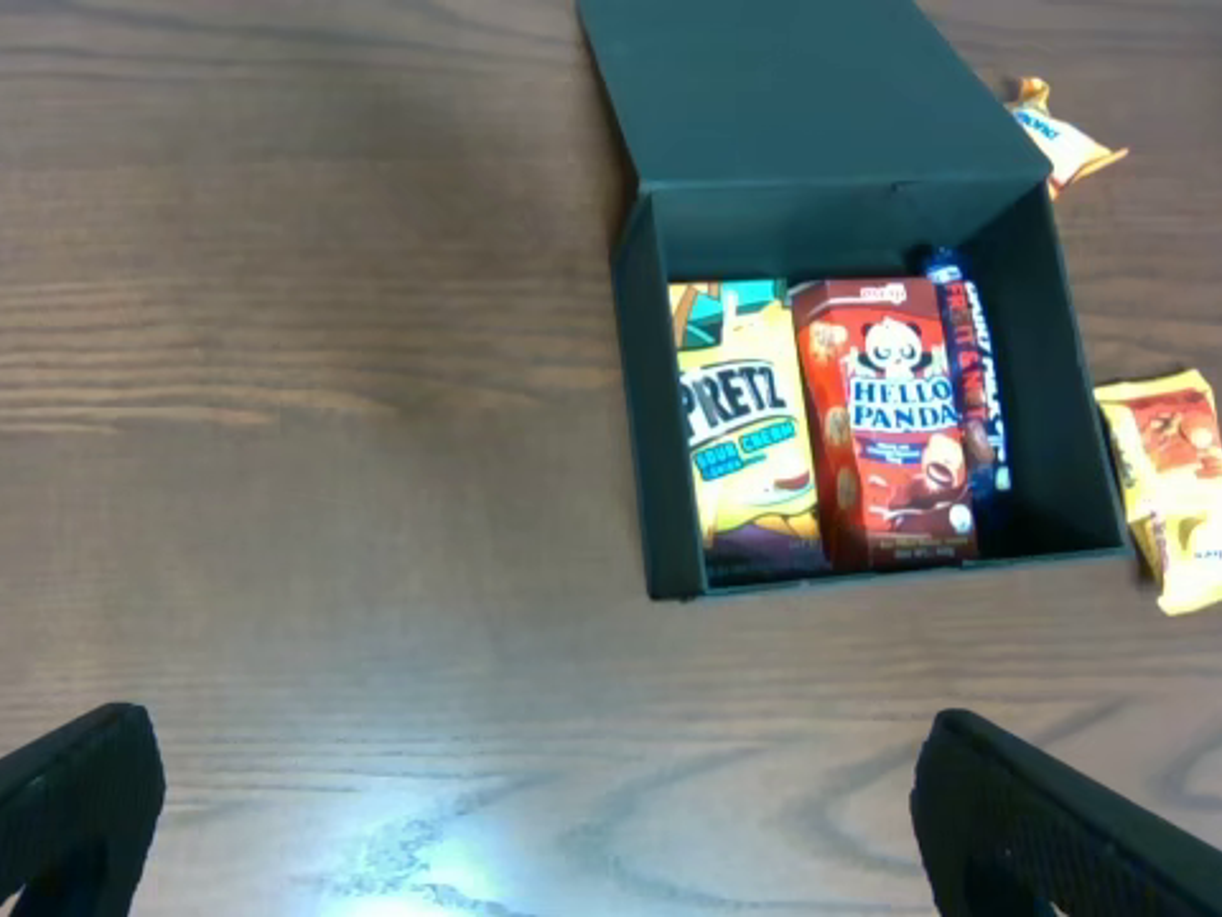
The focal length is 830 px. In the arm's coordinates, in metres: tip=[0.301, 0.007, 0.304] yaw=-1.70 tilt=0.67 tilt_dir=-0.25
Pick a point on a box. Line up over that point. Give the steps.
Box: pixel (833, 154)
Where the gripper would land: (463, 662)
Gap right in the image: about 0.166 m
Gap up in the image: about 0.235 m
Image right, in the arm's axes = (cos(yaw), sin(yaw)) = (cos(-1.70), sin(-1.70)) = (-0.129, -0.992)
Image up, in the arm's axes = (-sin(yaw), cos(yaw)) = (0.992, -0.129)
Move = gap right * image right + gap up * image up = 0.166 * (-0.129, -0.992) + 0.235 * (0.992, -0.129) = (0.212, -0.195) m
Goal = tip + move = (0.301, 0.007) + (0.212, -0.195) = (0.513, -0.188) m
Length of the move = sqrt(0.212^2 + (-0.195)^2) = 0.288 m
Lined up before moving (within 0.02 m)? 0.288 >= 0.02, so no
